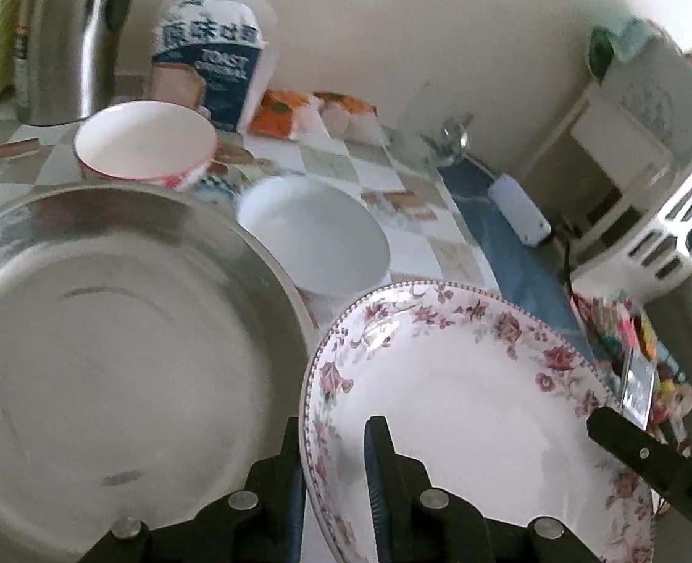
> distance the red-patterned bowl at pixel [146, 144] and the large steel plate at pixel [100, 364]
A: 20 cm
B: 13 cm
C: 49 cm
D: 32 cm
A: 20 cm
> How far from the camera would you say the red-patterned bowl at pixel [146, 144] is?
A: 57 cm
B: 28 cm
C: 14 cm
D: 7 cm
B: 28 cm
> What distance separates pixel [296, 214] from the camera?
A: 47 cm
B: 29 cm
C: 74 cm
B: 29 cm
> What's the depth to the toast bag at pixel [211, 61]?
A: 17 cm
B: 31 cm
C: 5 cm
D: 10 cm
B: 31 cm
